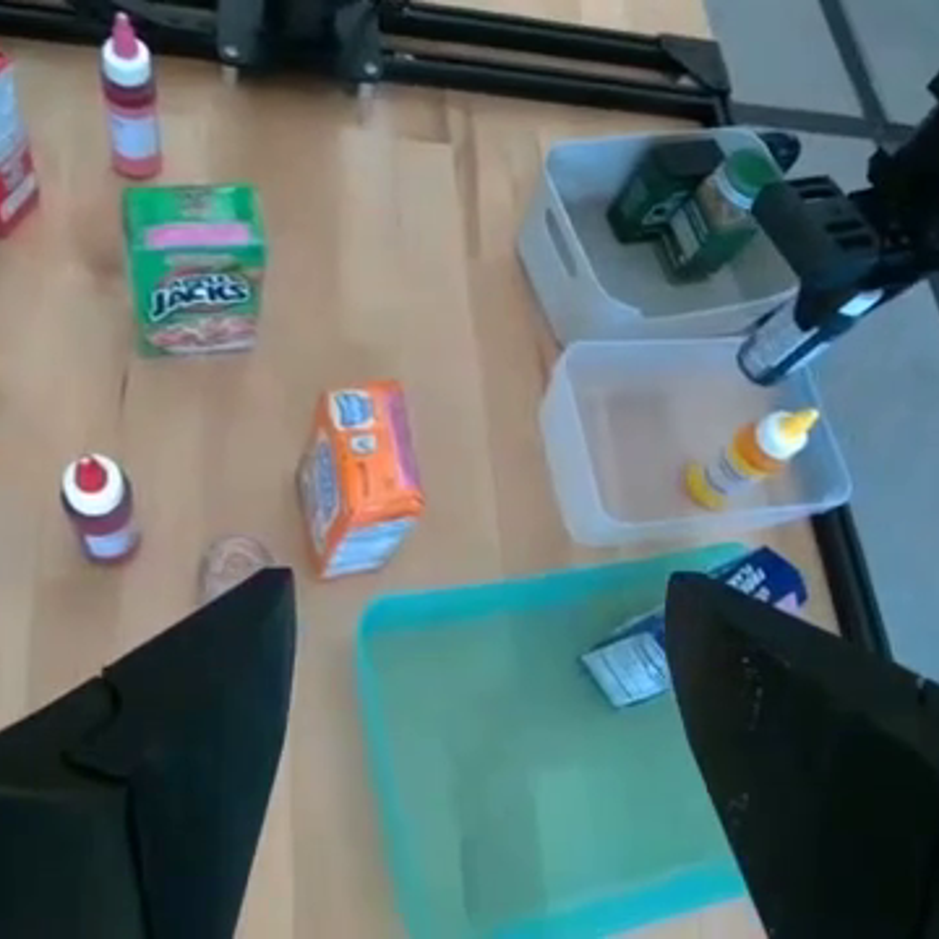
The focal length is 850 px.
the green cereal carton at pixel (191, 223) span across ... 7 centimeters
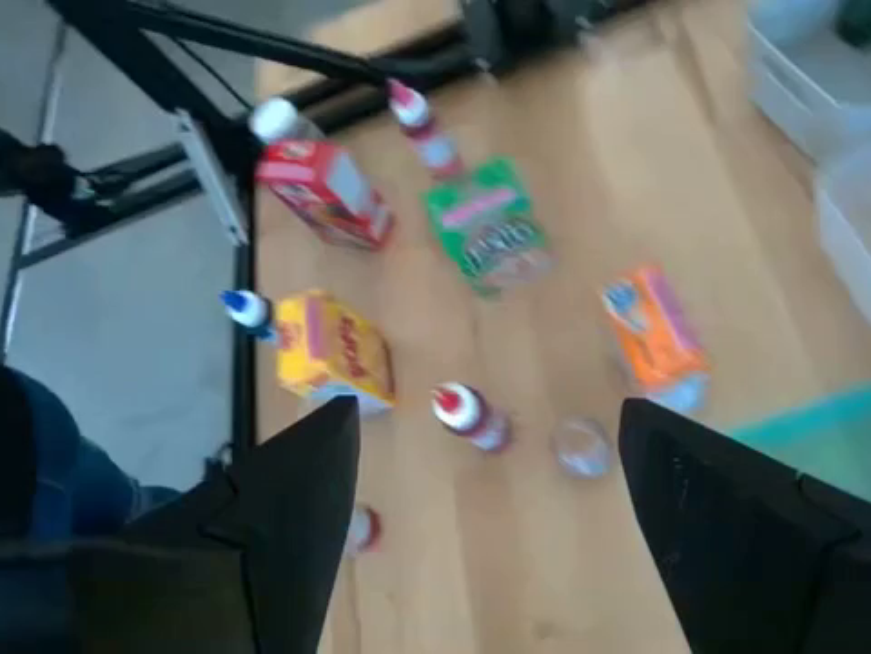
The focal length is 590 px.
the small red-capped bottle at pixel (469, 416) span across ... 3 centimeters
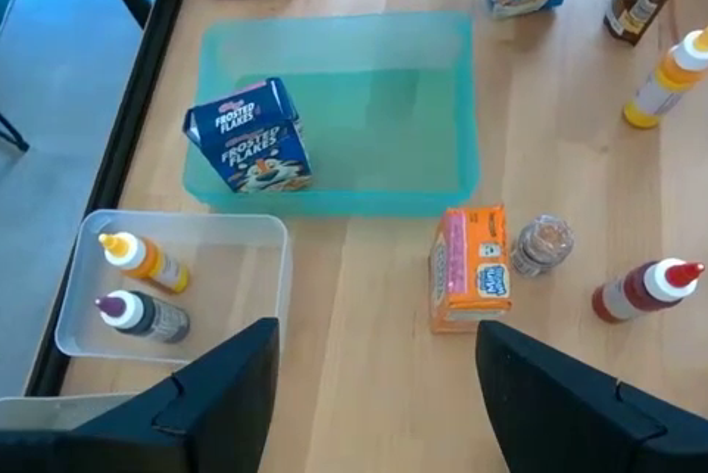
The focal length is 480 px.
the small jar at pixel (542, 246) span across ... 4 centimeters
